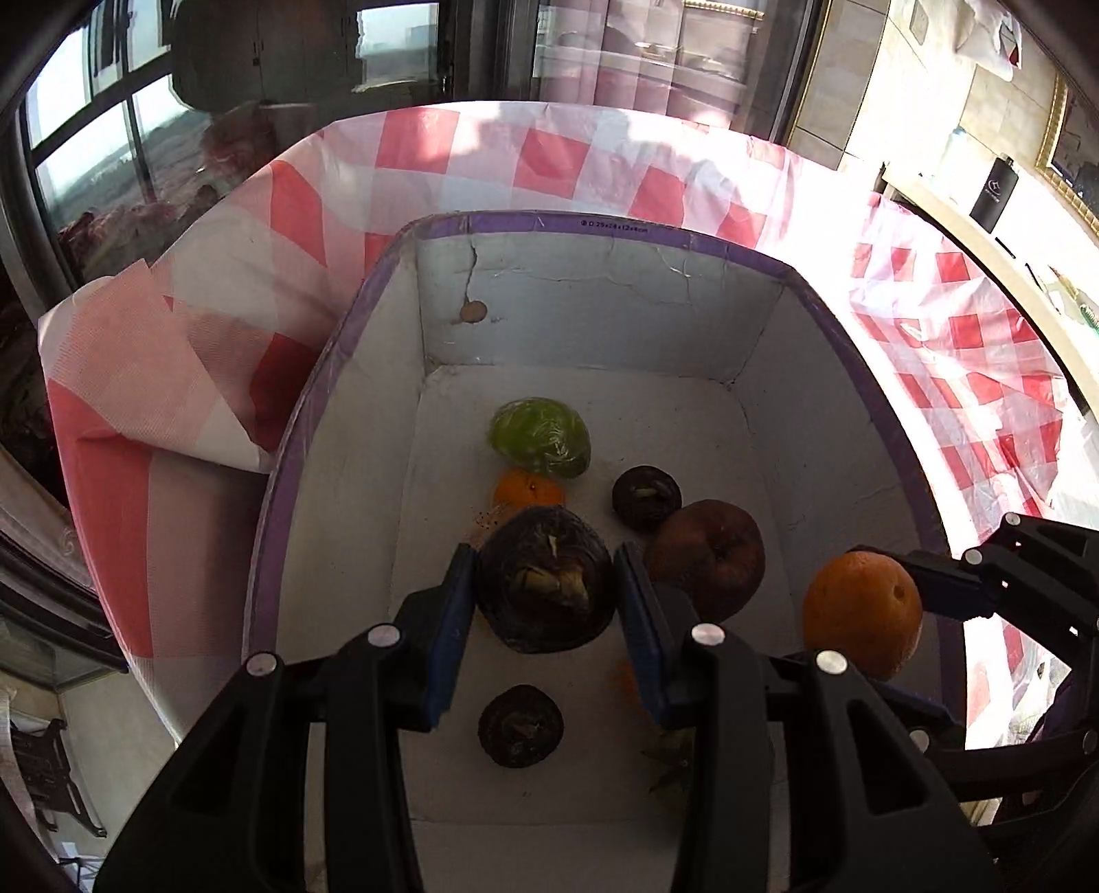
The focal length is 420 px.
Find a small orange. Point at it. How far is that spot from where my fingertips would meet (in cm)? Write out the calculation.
Where the fingertips would meet: at (547, 563), depth ≈ 13.1 cm
Small orange: at (520, 488), depth ≈ 21.5 cm
Forward = object depth − fingertip depth = 21.5 − 13.1 = 8.4 cm
Right of the fingertips ≈ -1.3 cm
Down from the fingertips ≈ -1.7 cm
Distance = √(forward² + right² + down²) = √(8.4² + (-1.3)² + (-1.7)²) = 8.7 cm
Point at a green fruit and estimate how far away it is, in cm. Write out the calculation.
Location: (540, 435)
Opposite edges: (489, 427), (590, 444)
Size in pixels = √((590 − 489)² + (444 − 427)²) = 102 px
True size ≈ 5.5 cm
Distance = focal length × true size ÷ size in pixels = 420 × 5.5 ÷ 102 = 22.6 cm
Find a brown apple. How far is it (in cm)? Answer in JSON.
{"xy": [707, 550], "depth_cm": 18.1}
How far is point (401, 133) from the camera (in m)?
0.237
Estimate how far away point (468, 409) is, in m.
0.277
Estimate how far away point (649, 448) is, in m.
0.276
